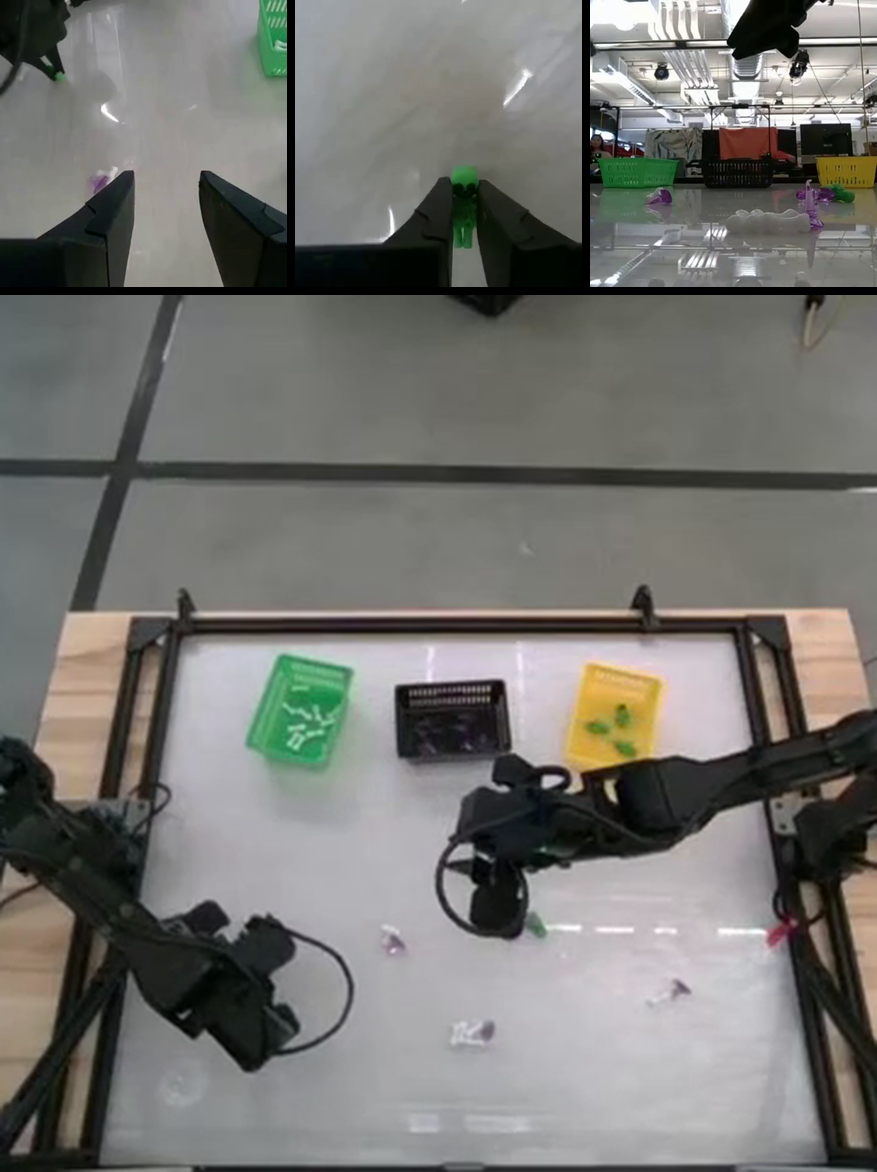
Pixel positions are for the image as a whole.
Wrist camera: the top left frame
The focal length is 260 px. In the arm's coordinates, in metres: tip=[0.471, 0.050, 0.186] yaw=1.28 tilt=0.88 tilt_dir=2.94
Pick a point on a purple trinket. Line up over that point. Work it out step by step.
Purple trinket: at (100, 179)
Going straight down, the gripper lands at: (177, 245)
Gap right in the picture: about -0.085 m
Gap up in the picture: about 0.072 m
Picture right, in the arm's axes = (cos(yaw), sin(yaw)) = (cos(1.28), sin(1.28)) = (0.287, 0.958)
Picture up, in the arm's axes = (-sin(yaw), cos(yaw)) = (-0.958, 0.287)
Move = gap right * picture right + gap up * picture up = -0.085 * (0.287, 0.958) + 0.072 * (-0.958, 0.287) = (-0.093, -0.061) m
New position = tip + move = (0.471, 0.050) + (-0.093, -0.061) = (0.378, -0.011) m
Length of the move = sqrt((-0.093)^2 + (-0.061)^2) = 0.111 m
Lined up before the move (within 0.02 m)? 0.111 >= 0.02, so no
